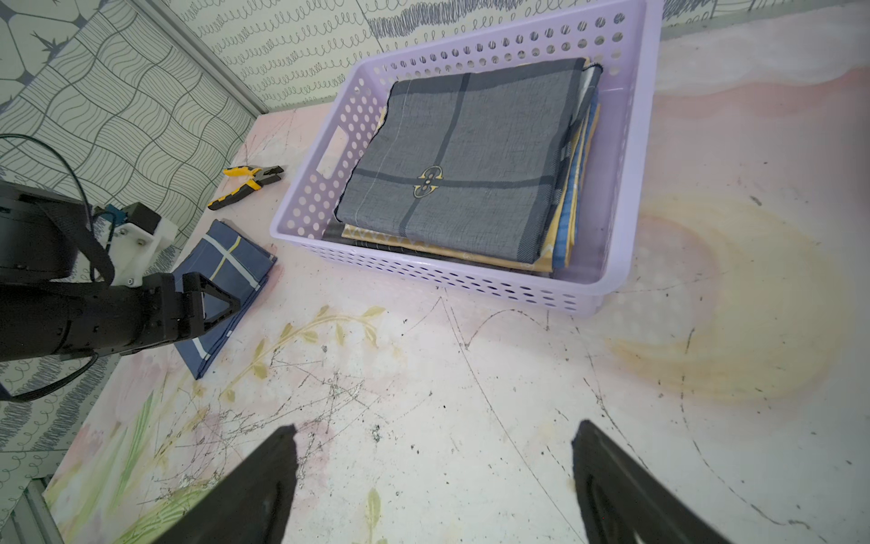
how much up/down does the arm need to go, in the end effector's frame, to face the woven grey cloth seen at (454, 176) straight on
Answer in m.
Answer: 0.029 m up
To have my jaws aim straight at the basket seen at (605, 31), which way in my camera view: up or down?
Answer: up
What left-right shift would put the TCP in line with the basket, in m?
Answer: 0.159 m to the right
Is the woven grey cloth positioned to the left or right of the gripper in this frame?
Answer: right
After going 0.3 m forward, am I still short of the woven grey cloth? True or false?
Answer: false
What forward advance puts the fingertips level with the basket, in m?
Answer: 0.281 m
